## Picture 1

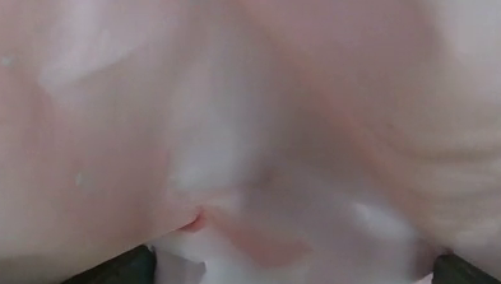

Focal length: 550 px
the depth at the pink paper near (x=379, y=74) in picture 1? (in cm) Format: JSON {"result_cm": 15.3}
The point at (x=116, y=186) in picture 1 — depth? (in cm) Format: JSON {"result_cm": 14.9}
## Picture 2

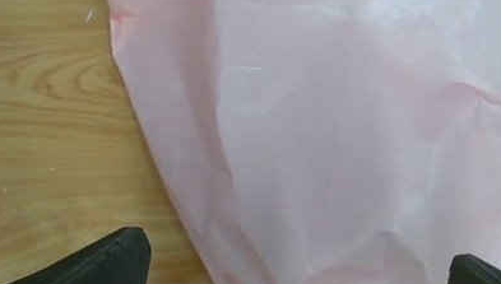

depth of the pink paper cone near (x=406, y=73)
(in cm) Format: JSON {"result_cm": 24.5}
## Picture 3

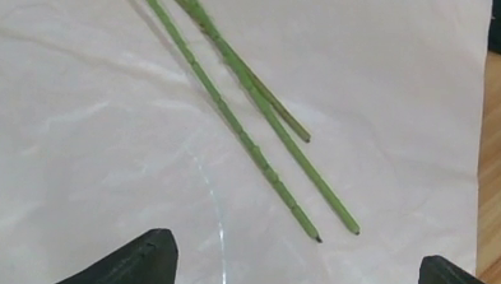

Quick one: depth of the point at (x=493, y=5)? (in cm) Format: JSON {"result_cm": 40.3}
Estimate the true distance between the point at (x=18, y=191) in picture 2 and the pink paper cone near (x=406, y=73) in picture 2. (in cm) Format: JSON {"result_cm": 20.0}
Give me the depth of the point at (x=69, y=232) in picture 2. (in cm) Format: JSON {"result_cm": 28.4}
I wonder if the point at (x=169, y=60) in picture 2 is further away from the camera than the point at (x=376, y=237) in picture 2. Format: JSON {"result": true}
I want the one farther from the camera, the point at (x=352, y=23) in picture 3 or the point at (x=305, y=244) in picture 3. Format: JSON {"result": "point at (x=352, y=23) in picture 3"}
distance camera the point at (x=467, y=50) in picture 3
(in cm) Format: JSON {"result_cm": 38.6}
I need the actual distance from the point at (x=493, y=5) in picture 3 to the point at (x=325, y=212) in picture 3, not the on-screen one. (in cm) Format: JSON {"result_cm": 21.2}
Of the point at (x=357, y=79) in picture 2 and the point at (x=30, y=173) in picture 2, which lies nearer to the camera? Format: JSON {"result": "point at (x=357, y=79) in picture 2"}
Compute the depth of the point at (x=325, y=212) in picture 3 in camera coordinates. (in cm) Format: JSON {"result_cm": 32.2}
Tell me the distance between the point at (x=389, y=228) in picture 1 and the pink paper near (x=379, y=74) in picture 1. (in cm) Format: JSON {"result_cm": 4.3}
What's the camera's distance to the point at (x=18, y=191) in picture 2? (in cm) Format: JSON {"result_cm": 28.7}
